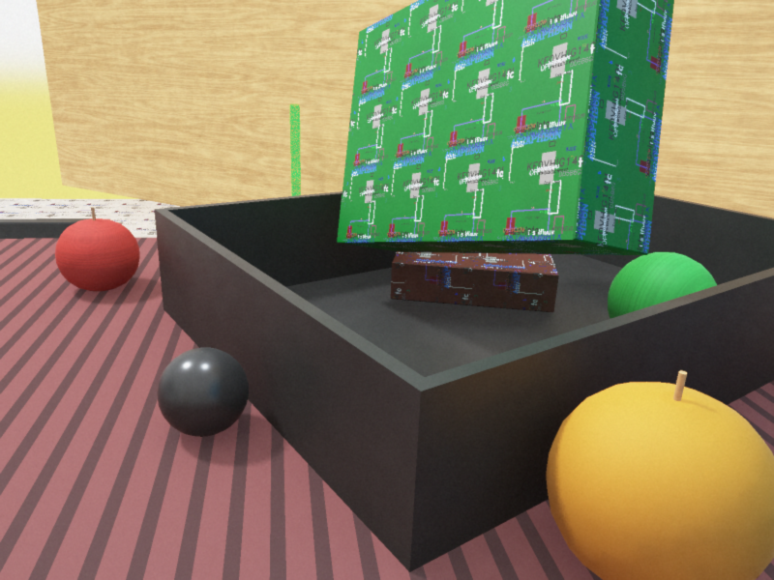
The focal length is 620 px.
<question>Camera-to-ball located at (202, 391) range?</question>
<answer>The ball located at (202, 391) appears at a camera distance of 11.1 inches.</answer>
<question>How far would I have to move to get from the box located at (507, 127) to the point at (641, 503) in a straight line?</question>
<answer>Taking depth into account, the box located at (507, 127) and the point at (641, 503) are 8.1 inches apart.</answer>
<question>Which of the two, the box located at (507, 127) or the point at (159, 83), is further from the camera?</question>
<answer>For the box located at (507, 127) versus the point at (159, 83), the deeper object is the point at (159, 83).</answer>
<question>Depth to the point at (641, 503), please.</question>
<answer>The distance from the camera to the point at (641, 503) is 7.4 inches.</answer>
